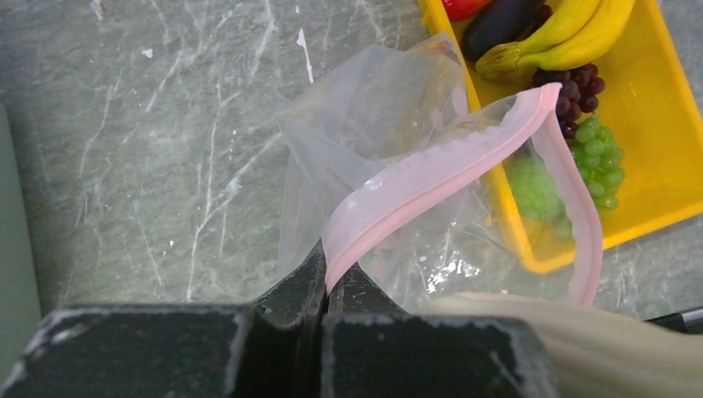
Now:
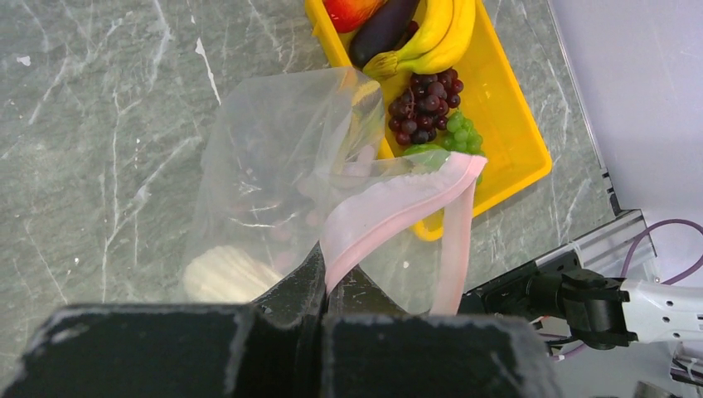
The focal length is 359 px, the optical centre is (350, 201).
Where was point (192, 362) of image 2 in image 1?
on the gripper
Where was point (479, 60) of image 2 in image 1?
[632, 52]
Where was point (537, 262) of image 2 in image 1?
[685, 316]
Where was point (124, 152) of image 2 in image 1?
[221, 143]
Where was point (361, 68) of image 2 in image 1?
[473, 62]
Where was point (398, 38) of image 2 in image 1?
[523, 27]
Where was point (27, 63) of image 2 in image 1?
[150, 55]
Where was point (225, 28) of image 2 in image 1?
[329, 18]
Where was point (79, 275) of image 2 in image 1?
[172, 257]
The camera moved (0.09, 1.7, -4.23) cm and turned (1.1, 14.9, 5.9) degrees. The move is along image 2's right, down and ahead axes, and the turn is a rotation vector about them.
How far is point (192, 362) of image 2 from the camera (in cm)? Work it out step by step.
Same point in image 1: it moves with the camera, so can't triangulate
Estimated depth ≈ 3.1 cm
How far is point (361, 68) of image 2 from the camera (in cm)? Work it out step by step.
Same point in image 1: (473, 62)
Lens distortion: small
Corrected for the turn = (473, 62) rotated by (-1.1, -14.9, -5.9) degrees = (361, 70)
Shift in y = 70 - 68 = 2 px, too small to triangulate
Estimated depth ≈ 48.0 cm
